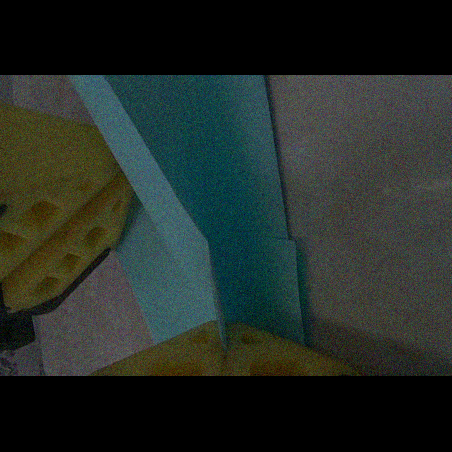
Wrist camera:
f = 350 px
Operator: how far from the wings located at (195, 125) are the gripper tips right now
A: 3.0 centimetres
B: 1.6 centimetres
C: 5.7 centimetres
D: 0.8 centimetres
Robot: C
